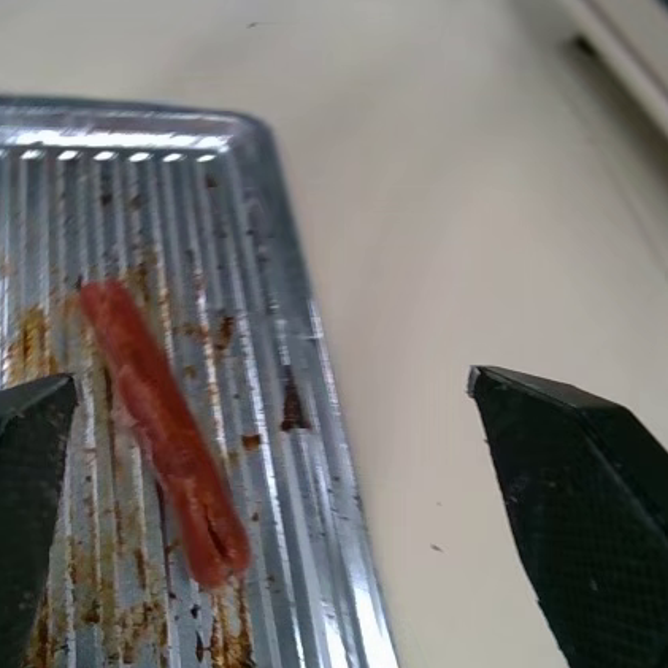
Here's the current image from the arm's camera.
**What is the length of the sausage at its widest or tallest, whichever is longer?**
About 3.8 inches

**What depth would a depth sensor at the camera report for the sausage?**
About 7.0 inches

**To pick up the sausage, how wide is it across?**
About 0.7 inches

